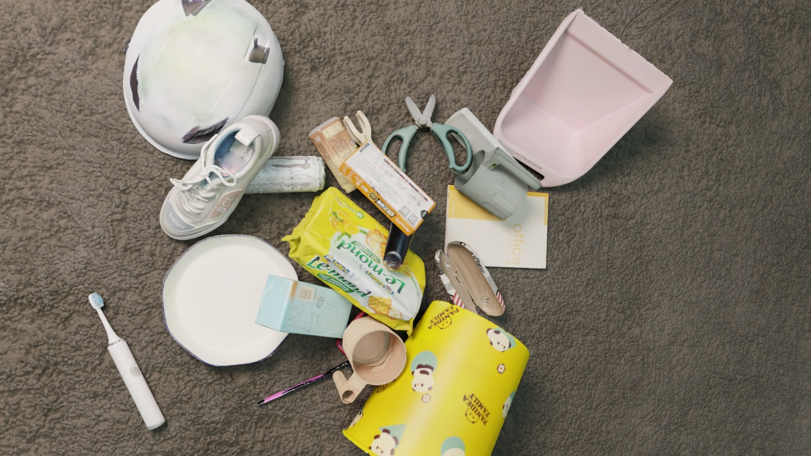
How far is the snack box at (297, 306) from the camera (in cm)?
89.0
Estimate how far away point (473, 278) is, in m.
0.975
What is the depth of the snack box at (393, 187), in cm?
91.9
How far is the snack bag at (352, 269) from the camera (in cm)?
92.5
